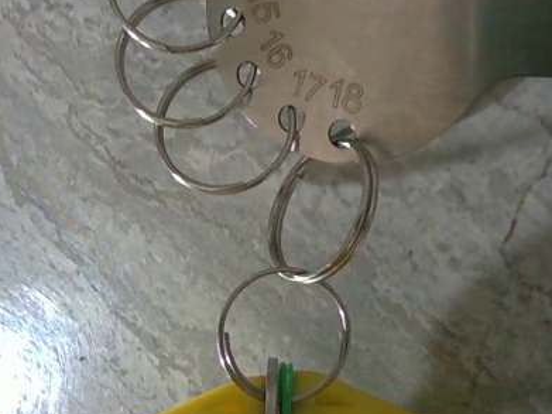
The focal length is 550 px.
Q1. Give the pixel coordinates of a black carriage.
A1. not visible

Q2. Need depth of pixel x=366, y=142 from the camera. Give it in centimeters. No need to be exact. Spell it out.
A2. nine centimetres

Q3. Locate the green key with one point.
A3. x=285, y=394

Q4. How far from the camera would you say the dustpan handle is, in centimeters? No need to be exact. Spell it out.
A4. not found

